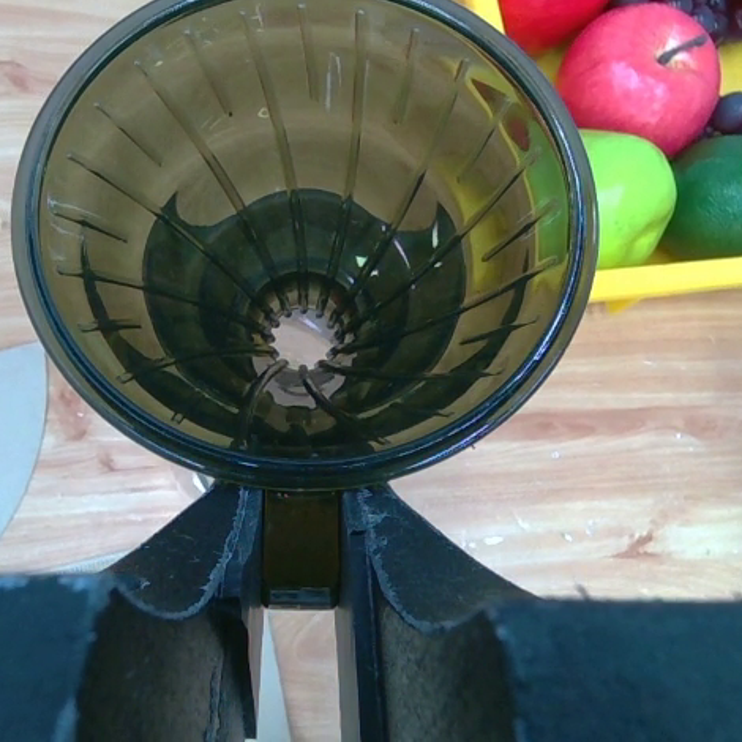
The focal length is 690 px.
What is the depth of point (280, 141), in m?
0.163
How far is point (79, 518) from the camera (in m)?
0.309
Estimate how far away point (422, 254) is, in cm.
16.7
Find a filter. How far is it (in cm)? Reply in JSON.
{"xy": [303, 198], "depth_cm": 17.4}
